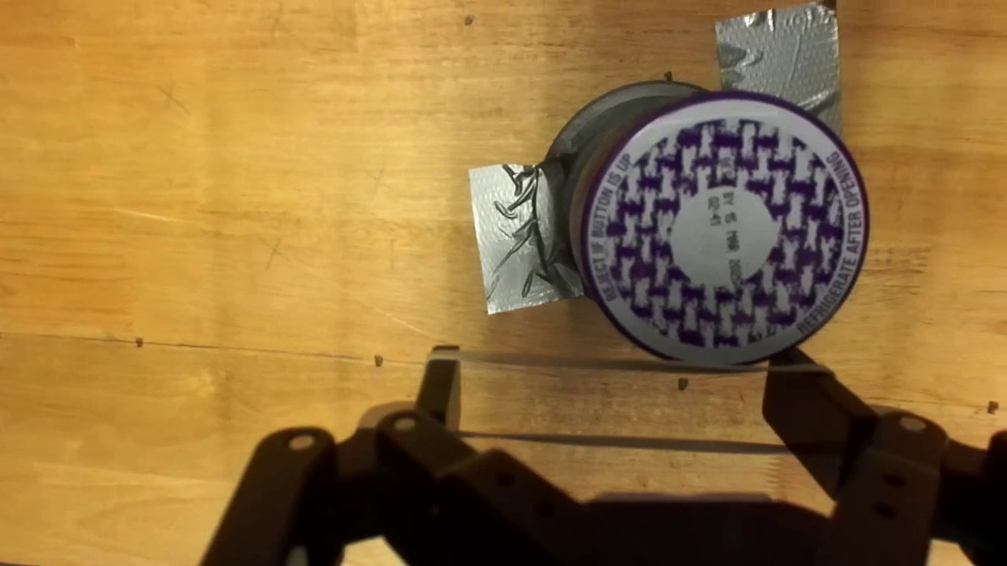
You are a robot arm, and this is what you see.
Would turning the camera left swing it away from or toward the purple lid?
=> away from
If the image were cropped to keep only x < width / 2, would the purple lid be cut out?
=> yes
